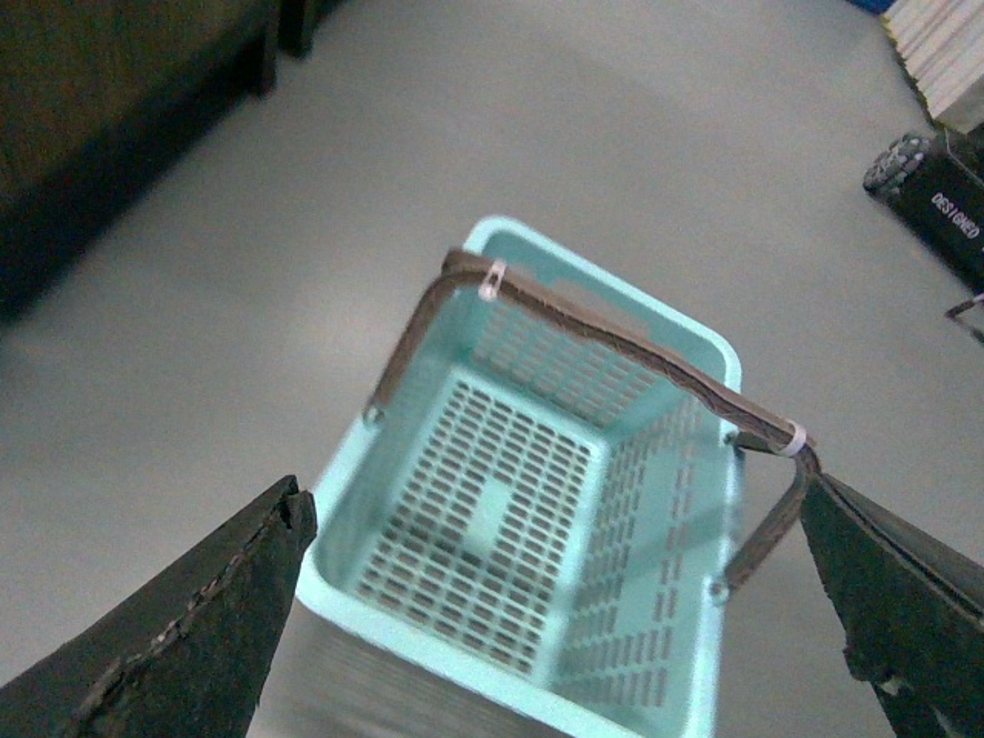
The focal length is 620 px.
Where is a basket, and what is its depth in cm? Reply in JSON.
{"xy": [528, 508], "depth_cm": 64.2}
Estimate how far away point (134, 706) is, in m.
0.060
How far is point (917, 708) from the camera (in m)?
0.078
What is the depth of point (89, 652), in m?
0.064
